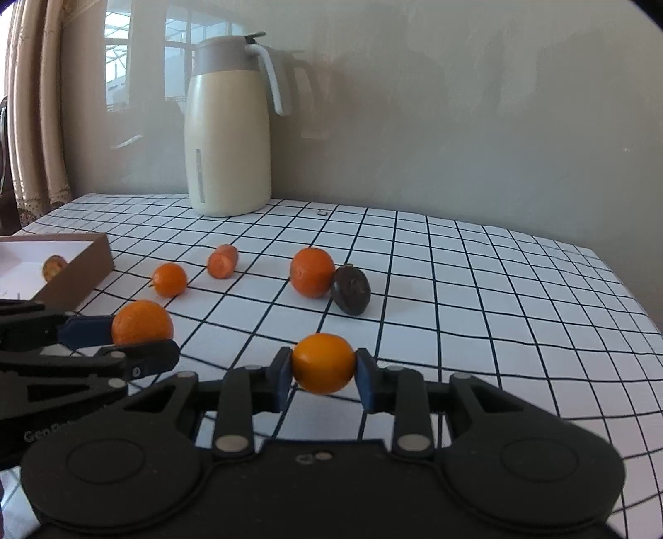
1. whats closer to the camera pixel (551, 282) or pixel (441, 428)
pixel (441, 428)
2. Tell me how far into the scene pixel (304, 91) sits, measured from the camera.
43.2 cm
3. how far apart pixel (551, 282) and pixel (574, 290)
3.7 cm
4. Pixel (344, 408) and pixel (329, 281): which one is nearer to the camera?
pixel (344, 408)
